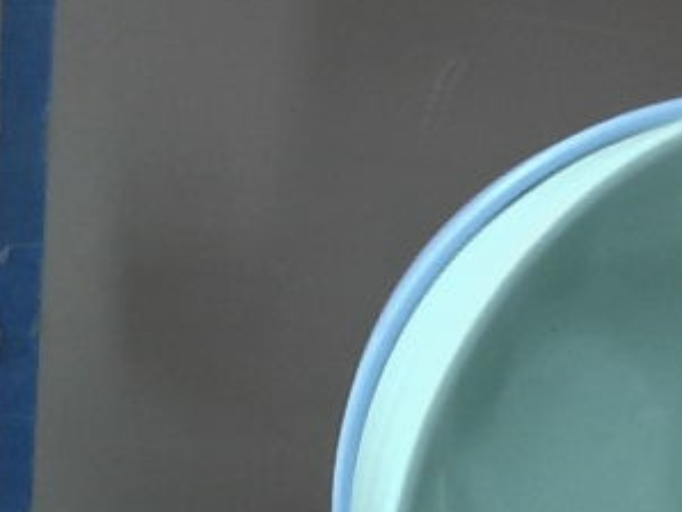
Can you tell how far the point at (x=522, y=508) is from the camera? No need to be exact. Roughly 21 cm.
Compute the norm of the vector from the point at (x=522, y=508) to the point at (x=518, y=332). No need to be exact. Roughly 4 cm.
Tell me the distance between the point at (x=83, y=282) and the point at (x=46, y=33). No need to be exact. Roughly 5 cm.
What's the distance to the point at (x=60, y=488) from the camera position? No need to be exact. Roughly 22 cm.
